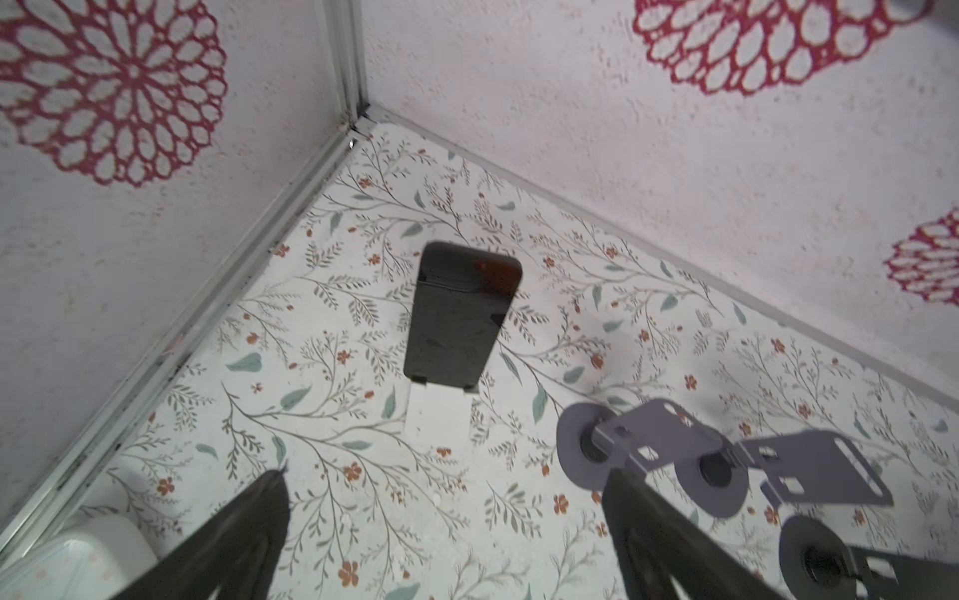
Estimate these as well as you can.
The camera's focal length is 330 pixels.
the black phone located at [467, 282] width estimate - 0.069 m
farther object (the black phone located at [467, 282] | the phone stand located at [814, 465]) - the phone stand
